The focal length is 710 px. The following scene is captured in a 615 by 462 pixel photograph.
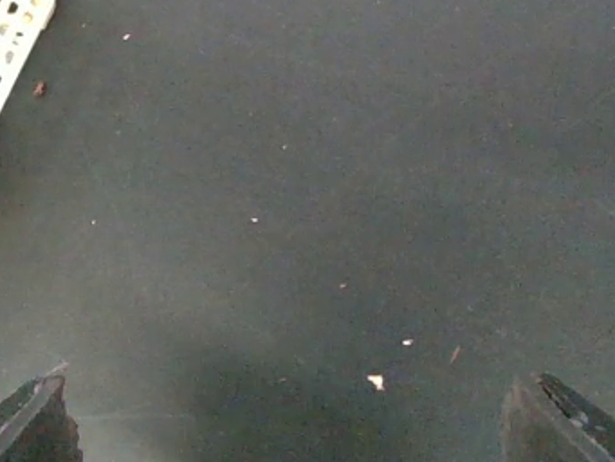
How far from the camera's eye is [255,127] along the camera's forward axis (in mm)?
297

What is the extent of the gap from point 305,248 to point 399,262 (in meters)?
0.04

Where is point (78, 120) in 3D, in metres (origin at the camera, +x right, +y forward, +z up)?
(-0.111, 0.334, 0.054)

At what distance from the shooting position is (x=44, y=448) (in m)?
0.08

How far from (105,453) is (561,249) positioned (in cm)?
19.9

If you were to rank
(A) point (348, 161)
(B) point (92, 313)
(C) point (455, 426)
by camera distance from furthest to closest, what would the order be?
(B) point (92, 313)
(A) point (348, 161)
(C) point (455, 426)

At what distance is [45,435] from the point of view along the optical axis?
0.08 metres

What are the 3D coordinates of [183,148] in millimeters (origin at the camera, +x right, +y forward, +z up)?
(-55, 309, 36)

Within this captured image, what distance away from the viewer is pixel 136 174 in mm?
316

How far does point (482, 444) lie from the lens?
0.25 m

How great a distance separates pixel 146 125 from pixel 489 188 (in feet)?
0.51

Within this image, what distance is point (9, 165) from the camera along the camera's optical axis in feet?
1.13

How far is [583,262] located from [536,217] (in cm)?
2.1

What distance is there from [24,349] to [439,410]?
0.622 ft

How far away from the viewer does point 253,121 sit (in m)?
0.30

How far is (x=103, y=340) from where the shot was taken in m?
0.31

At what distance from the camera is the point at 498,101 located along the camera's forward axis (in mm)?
260

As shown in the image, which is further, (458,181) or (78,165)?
(78,165)

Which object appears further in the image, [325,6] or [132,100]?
[132,100]

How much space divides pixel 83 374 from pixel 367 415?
0.13 meters

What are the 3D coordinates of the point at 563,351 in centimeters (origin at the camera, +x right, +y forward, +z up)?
(8.4, 24.1, -3.9)

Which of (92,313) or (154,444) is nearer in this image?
(154,444)

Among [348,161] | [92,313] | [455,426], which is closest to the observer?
[455,426]
